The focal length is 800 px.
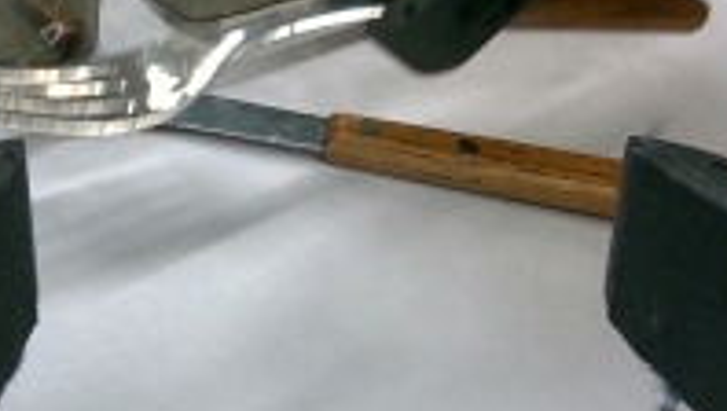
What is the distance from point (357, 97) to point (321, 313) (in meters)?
0.08

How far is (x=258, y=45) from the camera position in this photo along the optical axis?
17.9cm

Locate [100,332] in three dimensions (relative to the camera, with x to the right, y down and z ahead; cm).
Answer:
(-5.4, 2.6, 16.1)

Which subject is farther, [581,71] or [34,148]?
[581,71]

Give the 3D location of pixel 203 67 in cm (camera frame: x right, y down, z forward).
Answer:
(-3.6, -3.1, 17.3)

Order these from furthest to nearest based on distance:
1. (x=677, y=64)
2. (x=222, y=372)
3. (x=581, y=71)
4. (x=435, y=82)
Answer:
1. (x=677, y=64)
2. (x=581, y=71)
3. (x=435, y=82)
4. (x=222, y=372)

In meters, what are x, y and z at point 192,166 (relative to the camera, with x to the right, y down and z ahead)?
(-0.044, -0.010, 0.199)

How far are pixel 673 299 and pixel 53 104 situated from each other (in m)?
0.15

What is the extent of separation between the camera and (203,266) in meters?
0.18

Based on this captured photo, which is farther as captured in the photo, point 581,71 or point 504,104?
point 581,71

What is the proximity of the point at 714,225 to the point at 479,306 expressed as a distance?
0.370 feet

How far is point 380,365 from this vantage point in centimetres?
17.6

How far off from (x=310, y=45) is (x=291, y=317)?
0.10 metres

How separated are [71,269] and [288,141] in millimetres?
68

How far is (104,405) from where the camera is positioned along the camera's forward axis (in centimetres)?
15.1

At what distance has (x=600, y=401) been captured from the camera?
187 mm

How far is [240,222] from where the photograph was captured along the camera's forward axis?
0.627 feet

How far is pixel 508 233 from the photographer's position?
21.5 centimetres

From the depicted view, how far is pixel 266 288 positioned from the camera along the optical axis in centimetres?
18.1

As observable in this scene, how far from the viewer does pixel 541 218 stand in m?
0.22

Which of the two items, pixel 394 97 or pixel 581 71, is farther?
pixel 581 71

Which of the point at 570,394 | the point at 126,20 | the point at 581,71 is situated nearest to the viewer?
the point at 570,394
